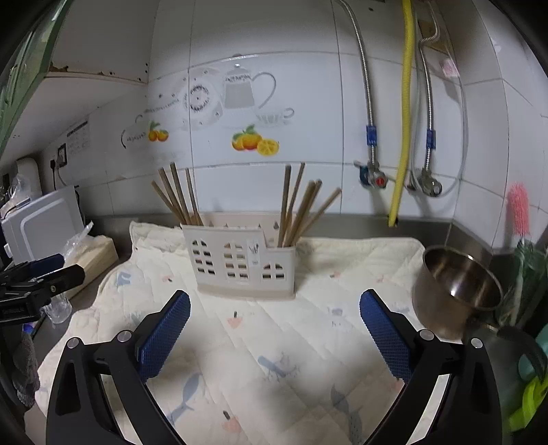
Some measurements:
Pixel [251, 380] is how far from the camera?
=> It's 8.7 inches away.
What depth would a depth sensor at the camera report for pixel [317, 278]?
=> Estimated at 16.6 inches.
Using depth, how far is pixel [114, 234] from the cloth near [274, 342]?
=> Best guess: 22.8 inches.
